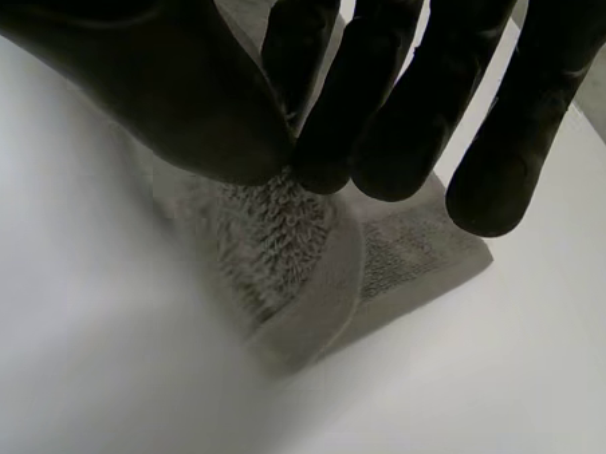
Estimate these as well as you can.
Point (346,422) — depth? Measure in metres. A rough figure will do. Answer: 0.27 m
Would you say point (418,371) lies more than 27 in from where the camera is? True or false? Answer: False
